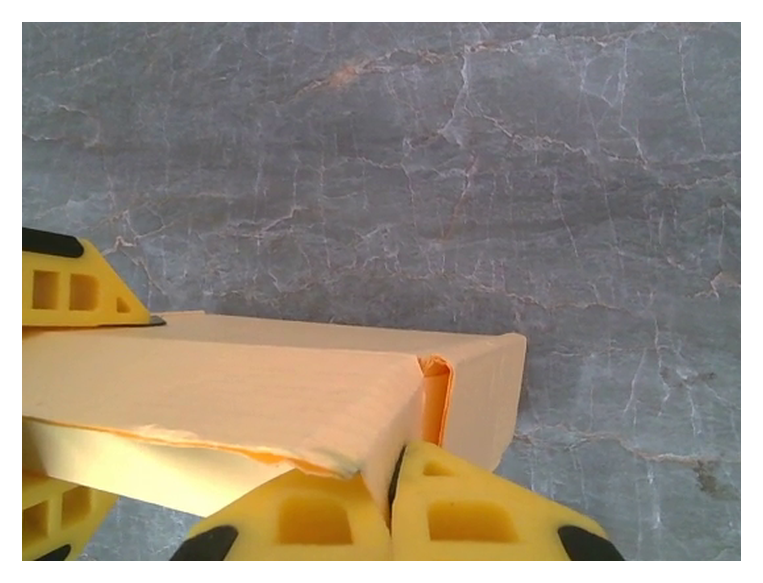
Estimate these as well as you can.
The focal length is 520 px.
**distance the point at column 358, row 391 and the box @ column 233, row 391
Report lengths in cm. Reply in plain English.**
The Euclidean distance from the point at column 358, row 391 to the box @ column 233, row 391 measures 2.4 cm.

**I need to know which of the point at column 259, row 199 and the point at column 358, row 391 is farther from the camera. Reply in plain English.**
Measured from the camera, the farther of the point at column 259, row 199 and the point at column 358, row 391 is the point at column 259, row 199.

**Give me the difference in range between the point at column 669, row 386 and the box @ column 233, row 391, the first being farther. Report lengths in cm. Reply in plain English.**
The difference in camera distance, the point at column 669, row 386 minus the box @ column 233, row 391, is 9.8 cm.

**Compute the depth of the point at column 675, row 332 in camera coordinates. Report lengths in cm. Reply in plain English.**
The distance from the camera to the point at column 675, row 332 comes out to 19.8 cm.

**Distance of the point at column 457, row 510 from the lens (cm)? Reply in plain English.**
The point at column 457, row 510 appears at a camera distance of 7.1 cm.

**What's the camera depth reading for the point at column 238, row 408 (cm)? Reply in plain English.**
The depth of the point at column 238, row 408 is 9.2 cm.

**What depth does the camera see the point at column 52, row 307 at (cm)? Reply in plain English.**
The distance between the lens and the point at column 52, row 307 is 14.7 cm.

